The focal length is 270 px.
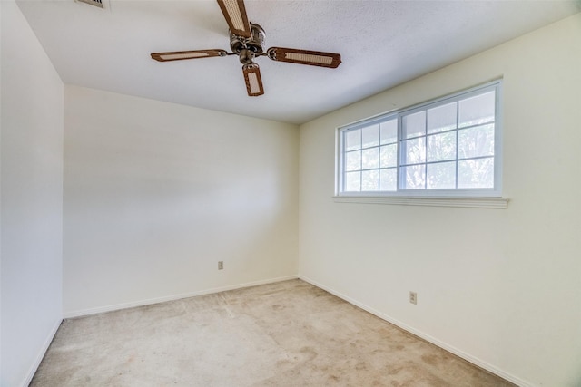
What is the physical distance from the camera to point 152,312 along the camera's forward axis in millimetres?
2867

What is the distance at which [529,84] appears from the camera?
1786 mm

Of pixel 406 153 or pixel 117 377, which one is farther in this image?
pixel 406 153

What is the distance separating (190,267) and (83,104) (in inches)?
84.1

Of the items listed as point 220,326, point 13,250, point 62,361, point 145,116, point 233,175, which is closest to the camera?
point 13,250

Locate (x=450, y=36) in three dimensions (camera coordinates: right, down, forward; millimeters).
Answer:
(1098, -1076, 1821)

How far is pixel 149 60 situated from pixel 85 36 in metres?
0.42

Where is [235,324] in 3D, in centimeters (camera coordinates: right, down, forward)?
(-54, 129, 260)

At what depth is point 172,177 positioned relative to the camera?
3223mm

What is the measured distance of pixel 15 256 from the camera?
1643 millimetres

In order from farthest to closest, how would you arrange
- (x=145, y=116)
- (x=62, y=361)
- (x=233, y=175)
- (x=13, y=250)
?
1. (x=233, y=175)
2. (x=145, y=116)
3. (x=62, y=361)
4. (x=13, y=250)

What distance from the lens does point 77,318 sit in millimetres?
2691

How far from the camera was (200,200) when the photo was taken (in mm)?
3396

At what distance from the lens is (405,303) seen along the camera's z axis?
8.36 feet

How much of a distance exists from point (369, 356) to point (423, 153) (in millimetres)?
1813

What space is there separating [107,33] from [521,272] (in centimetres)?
327

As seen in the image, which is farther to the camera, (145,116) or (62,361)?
(145,116)

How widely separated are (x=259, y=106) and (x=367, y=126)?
1.34 metres

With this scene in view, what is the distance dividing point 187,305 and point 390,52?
3.22 m

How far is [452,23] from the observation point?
168 centimetres

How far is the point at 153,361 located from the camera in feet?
6.65

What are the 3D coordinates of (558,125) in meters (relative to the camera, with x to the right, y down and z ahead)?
(1.67, -0.42, 1.66)

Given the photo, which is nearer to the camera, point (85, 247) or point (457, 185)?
point (457, 185)
